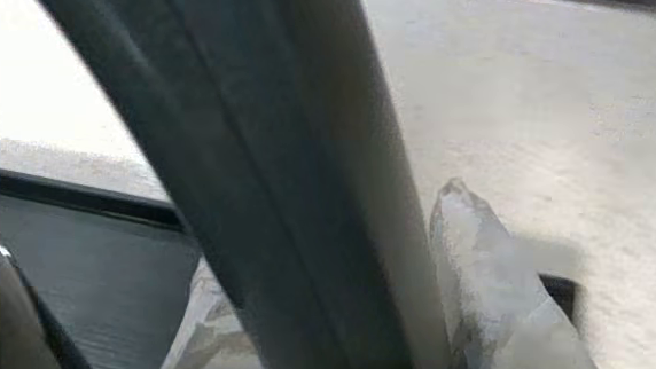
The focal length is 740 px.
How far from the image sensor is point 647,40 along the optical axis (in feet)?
1.399

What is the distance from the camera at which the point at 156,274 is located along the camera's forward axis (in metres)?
0.338

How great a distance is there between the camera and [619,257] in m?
0.337

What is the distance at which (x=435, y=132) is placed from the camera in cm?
39.3

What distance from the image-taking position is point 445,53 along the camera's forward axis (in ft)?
1.416

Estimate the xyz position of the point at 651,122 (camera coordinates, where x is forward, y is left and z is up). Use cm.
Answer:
(38.8, -16.5, 3.1)

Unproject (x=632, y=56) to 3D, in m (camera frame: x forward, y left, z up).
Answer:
(0.419, -0.166, 0.069)

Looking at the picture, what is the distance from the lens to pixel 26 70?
1.468ft

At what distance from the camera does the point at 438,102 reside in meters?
0.407

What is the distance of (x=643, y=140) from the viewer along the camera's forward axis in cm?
38.0

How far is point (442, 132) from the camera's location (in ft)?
1.287
